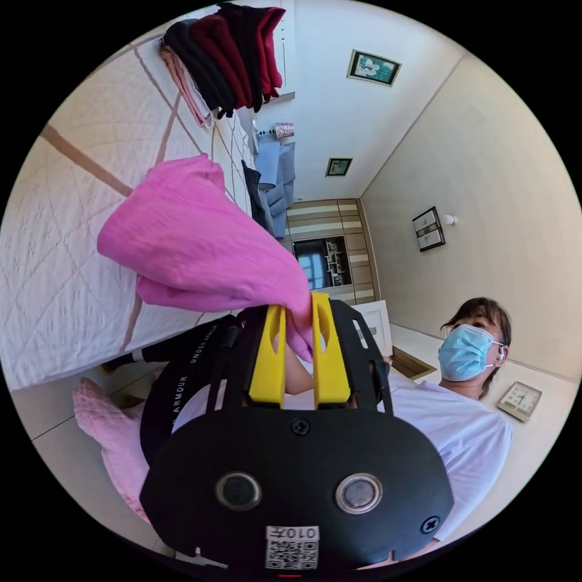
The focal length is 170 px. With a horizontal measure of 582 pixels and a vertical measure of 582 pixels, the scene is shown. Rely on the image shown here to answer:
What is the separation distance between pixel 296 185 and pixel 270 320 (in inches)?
156.32

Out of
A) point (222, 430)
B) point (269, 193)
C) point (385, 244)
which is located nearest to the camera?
point (222, 430)

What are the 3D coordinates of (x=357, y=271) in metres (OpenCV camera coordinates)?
(1.607, -0.615, 3.987)

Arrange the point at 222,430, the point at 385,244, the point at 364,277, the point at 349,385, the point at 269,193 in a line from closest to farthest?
the point at 222,430, the point at 349,385, the point at 269,193, the point at 385,244, the point at 364,277

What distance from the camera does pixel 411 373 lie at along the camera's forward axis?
169.8 centimetres

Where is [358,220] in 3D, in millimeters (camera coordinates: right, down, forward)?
(1723, -1984, 3961)

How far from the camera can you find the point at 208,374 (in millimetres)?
319

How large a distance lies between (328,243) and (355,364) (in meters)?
4.342

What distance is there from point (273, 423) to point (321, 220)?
14.621 ft

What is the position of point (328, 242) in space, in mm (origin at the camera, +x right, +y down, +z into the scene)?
(922, -1376, 4096)

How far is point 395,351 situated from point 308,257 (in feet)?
9.361

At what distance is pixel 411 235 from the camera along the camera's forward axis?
7.739 ft

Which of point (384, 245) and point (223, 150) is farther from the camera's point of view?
point (384, 245)

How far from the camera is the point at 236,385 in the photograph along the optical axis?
6.3cm

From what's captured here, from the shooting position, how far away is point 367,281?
396.1cm

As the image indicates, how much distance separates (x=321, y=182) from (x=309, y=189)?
0.342 m

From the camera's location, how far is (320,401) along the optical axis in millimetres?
60

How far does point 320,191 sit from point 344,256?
1.721 metres

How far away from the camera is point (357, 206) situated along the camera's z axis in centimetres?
394.6

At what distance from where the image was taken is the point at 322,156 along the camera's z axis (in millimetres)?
2399

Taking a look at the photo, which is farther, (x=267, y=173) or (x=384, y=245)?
(x=384, y=245)

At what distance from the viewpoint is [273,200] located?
9.396 feet

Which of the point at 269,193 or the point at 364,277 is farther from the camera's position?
the point at 364,277
